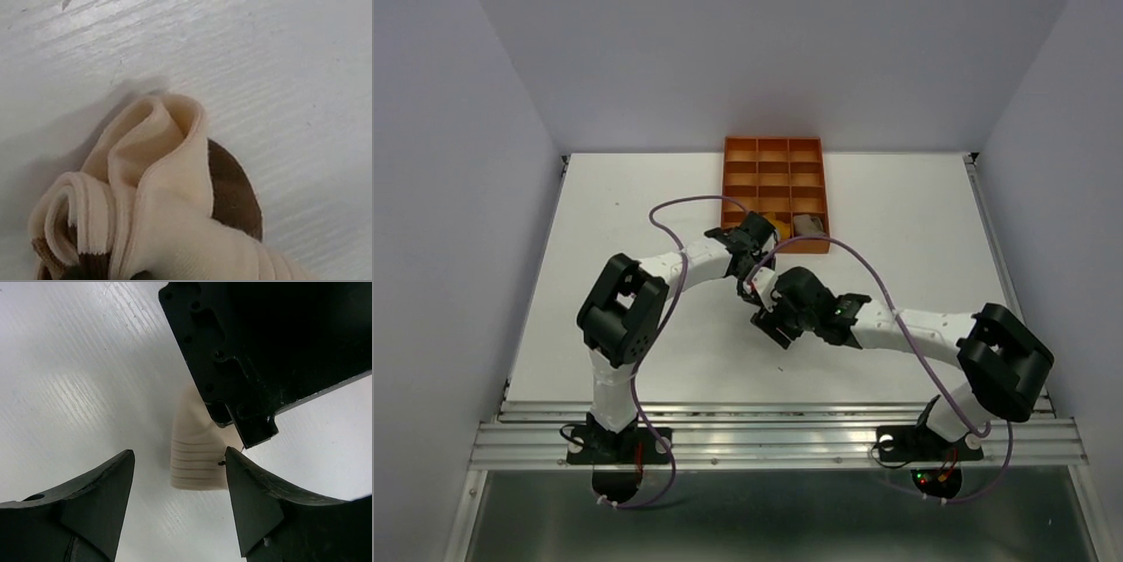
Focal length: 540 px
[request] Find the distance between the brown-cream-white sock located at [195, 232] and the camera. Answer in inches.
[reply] 5.5 inches.
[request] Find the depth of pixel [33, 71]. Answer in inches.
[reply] 5.2 inches.
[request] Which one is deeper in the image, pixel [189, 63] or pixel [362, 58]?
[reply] Pixel [362, 58].
